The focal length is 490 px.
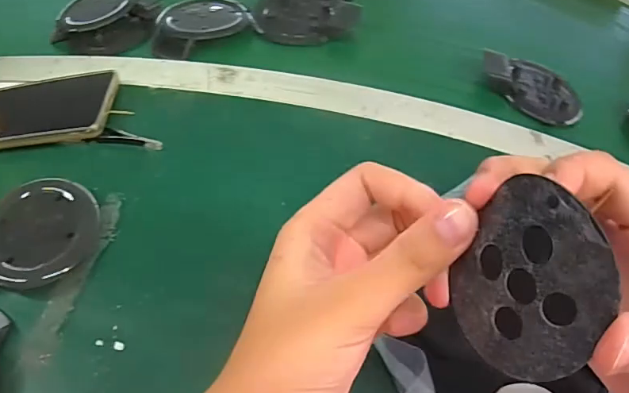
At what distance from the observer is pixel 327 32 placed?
1.489ft

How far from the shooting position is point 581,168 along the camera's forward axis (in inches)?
5.41

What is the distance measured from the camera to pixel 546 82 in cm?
44.0

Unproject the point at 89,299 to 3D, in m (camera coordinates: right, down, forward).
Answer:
(-0.138, 0.061, 0.274)

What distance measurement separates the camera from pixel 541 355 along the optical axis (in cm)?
13.3

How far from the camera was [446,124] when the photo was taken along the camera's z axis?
381 millimetres

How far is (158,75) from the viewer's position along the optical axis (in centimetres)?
40.1

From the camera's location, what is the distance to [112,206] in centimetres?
31.8

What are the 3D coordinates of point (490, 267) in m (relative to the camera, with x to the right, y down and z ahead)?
(0.056, 0.020, 0.146)

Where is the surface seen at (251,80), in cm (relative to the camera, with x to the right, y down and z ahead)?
(-5.0, -9.7, 40.1)

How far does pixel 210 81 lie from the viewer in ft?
1.308

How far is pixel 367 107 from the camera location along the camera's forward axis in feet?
1.265
